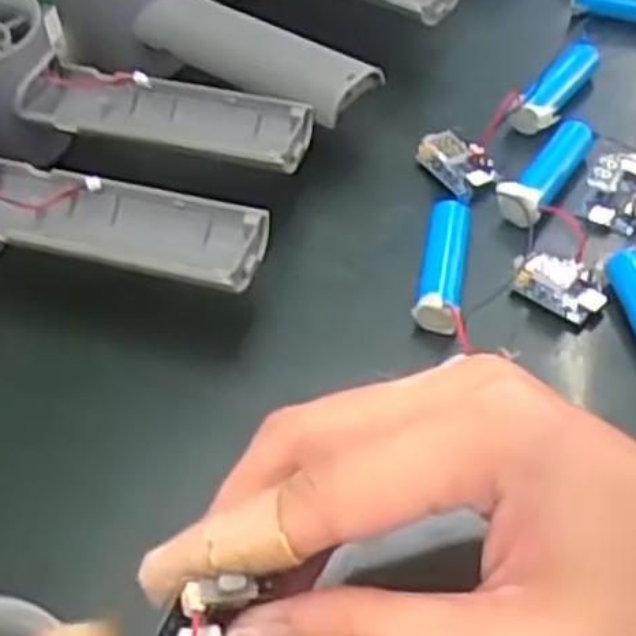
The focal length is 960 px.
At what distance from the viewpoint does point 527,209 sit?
34.0 centimetres

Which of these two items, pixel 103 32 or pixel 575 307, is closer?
pixel 575 307

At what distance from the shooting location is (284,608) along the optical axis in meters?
0.202

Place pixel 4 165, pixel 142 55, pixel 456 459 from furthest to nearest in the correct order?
pixel 142 55, pixel 4 165, pixel 456 459

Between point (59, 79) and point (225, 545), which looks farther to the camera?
point (59, 79)

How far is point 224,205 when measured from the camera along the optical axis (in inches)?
12.80

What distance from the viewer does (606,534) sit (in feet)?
0.630

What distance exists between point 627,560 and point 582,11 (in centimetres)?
30.2

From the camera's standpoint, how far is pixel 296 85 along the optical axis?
37.4 centimetres

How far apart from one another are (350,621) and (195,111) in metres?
0.228

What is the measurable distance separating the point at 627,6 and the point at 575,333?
17.9cm

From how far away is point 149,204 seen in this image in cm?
33.2

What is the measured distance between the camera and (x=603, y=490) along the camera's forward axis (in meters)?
0.196

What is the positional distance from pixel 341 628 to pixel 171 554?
3.9 cm

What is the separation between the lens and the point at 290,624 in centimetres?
20.0

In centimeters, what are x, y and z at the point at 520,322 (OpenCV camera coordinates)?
(7.0, 0.2, 32.7)

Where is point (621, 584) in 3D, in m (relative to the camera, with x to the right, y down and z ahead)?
(0.061, 0.054, 0.191)

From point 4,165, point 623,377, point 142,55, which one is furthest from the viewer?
point 142,55

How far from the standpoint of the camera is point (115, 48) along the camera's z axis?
41.0 centimetres

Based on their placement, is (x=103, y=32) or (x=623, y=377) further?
(x=103, y=32)

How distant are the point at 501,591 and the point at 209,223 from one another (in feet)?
0.564

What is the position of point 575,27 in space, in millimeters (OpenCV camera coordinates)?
(118, -133, 437)

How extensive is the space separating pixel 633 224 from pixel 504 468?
0.609ft
